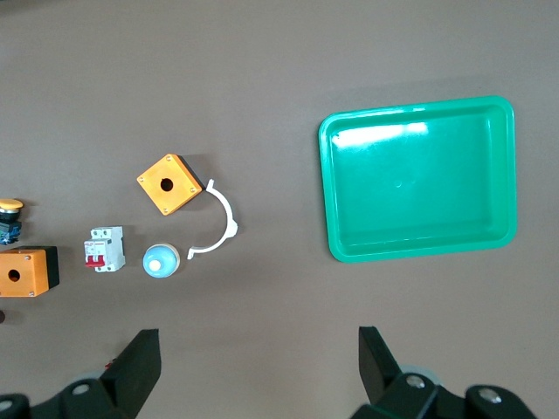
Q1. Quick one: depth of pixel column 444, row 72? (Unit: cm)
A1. ~58.6 cm

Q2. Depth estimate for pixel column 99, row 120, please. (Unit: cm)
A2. ~60.7 cm

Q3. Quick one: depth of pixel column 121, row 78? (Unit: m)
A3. ~0.597 m

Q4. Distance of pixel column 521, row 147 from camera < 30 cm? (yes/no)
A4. No

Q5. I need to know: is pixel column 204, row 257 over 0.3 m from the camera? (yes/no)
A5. Yes

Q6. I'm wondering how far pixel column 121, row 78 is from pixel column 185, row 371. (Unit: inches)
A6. ~22.3 in

